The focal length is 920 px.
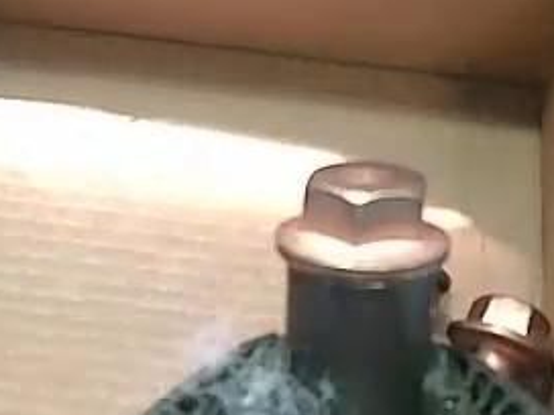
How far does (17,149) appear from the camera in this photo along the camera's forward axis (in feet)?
0.66

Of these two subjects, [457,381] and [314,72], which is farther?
[314,72]

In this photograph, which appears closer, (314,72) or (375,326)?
(375,326)

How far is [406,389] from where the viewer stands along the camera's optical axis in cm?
10.4

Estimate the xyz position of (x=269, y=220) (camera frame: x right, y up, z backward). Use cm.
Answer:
(-0.1, -0.3, -19.2)

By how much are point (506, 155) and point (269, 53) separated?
0.06 meters

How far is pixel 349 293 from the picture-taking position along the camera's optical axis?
0.323 feet

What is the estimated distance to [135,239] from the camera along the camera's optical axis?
19.1 cm

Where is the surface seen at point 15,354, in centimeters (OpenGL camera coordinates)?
(-4.9, -2.8, -18.2)

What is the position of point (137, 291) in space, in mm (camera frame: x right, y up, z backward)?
(-27, -17, -187)

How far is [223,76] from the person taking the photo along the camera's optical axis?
20.7 cm

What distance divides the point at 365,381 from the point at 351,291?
11 millimetres

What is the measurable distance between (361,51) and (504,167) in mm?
41

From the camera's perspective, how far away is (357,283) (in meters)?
0.10

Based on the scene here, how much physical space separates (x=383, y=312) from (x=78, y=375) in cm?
9.7

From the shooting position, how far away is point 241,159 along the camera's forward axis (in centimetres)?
19.8

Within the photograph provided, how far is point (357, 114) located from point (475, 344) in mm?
62

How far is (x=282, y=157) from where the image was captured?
0.20 m

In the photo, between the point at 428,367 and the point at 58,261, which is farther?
the point at 58,261

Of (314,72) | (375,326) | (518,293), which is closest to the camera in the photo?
(375,326)

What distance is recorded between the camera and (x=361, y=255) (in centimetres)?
9.8

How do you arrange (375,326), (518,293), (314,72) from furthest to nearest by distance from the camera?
(314,72) → (518,293) → (375,326)

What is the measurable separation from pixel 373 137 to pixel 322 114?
0.01 m
